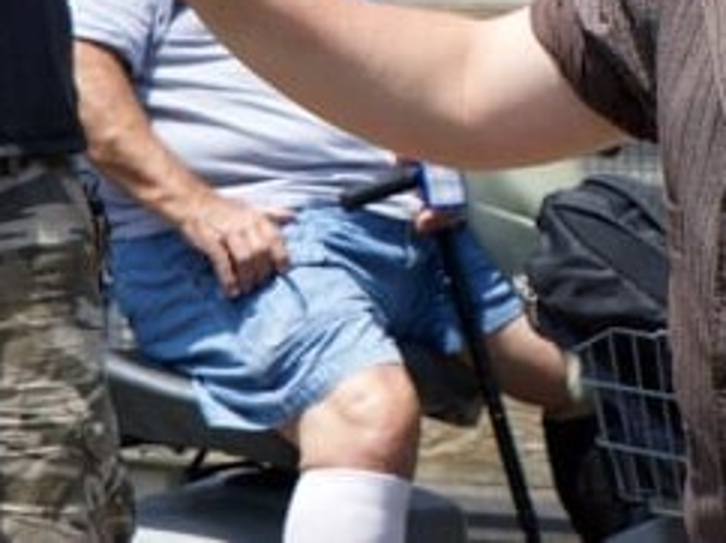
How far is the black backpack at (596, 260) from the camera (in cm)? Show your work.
Endpoints: (589, 174), (588, 341)
Real size ≈ 20.9 cm
Size in pixels = √((589 − 588)² + (341 − 174)²) = 167 px
Focal length ≈ 3710 px
Distance = focal length × real size ÷ size in pixels = 3710 × 20.9 ÷ 167 = 464.3 cm
